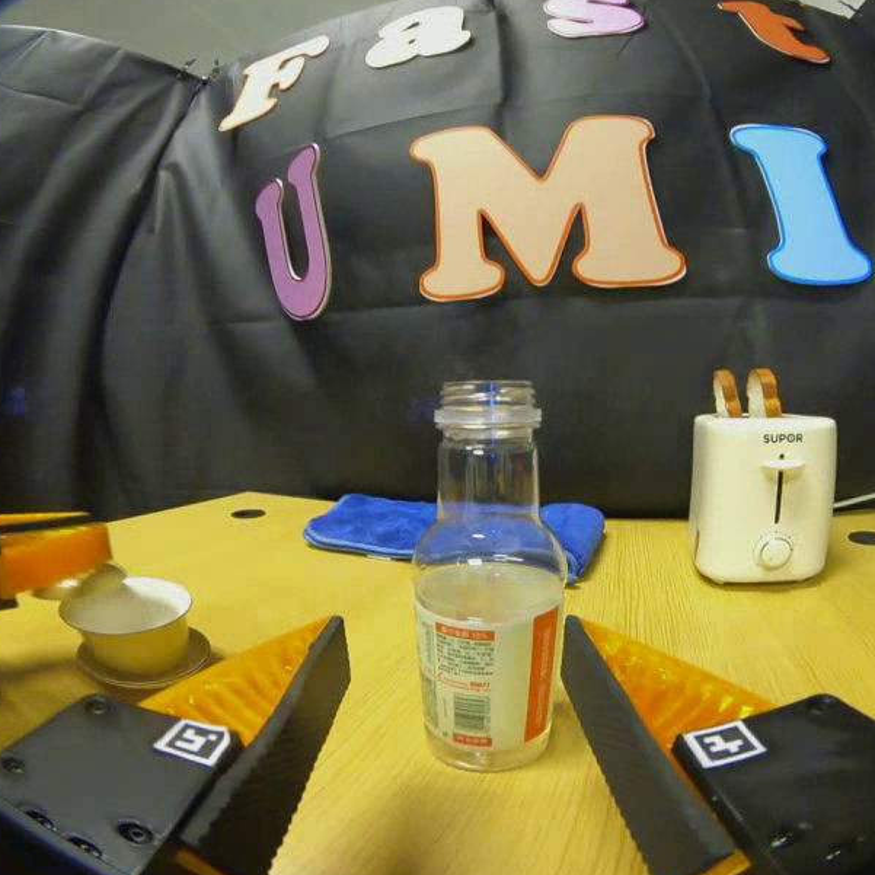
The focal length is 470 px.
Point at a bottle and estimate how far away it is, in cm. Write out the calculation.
Location: (489, 555)
Endpoints: (416, 578), (566, 572)
Apparent size = sqrt((566 - 416)^2 + (578 - 572)^2) = 150 px
Actual size ≈ 5.2 cm
Distance from the camera = focal length * actual size / apparent size = 470 * 5.2 / 150 = 16.3 cm
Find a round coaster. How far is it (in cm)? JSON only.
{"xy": [192, 657], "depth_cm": 21.9}
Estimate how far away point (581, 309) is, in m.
0.578
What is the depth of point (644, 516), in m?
0.583
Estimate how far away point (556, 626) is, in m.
0.152
